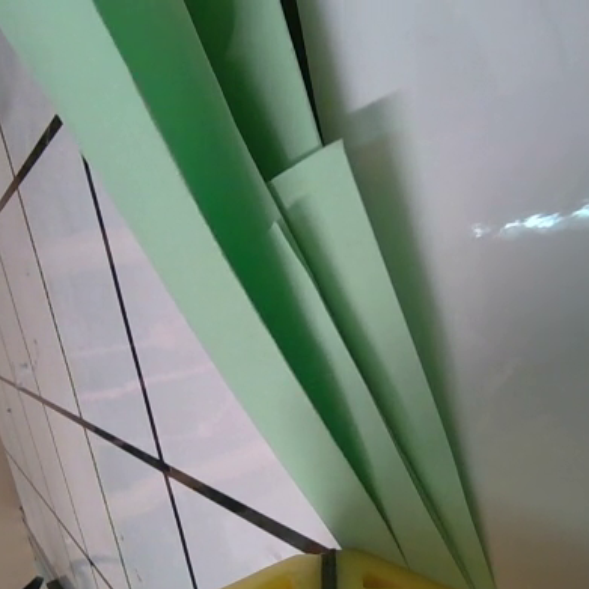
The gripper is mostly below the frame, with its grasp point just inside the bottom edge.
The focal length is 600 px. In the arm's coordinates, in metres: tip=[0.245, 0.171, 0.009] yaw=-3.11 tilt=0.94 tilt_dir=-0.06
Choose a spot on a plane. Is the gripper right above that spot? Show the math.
Plane: at (291, 302)
Where the gripper would land: (359, 572)
Error right in the picture ~ -0.006 m
Error up in the picture ~ 0.045 m
Picture right, in the arm's axes = (cos(yaw), sin(yaw)) = (cos(-3.11), sin(-3.11)) = (-1.000, -0.032)
Picture up, in the arm's axes = (-sin(yaw), cos(yaw)) = (0.032, -1.000)
Move = error right * picture right + error up * picture up = -0.006 * (-1.000, -0.032) + 0.045 * (0.032, -1.000) = (0.007, -0.045) m
Target = tip + move = (0.245, 0.171) + (0.007, -0.045) = (0.252, 0.126) m
Length of the move = sqrt(0.007**2 + (-0.045)**2) = 0.046 m
Lined up (within 0.02 m)? 0.046 >= 0.02, so no
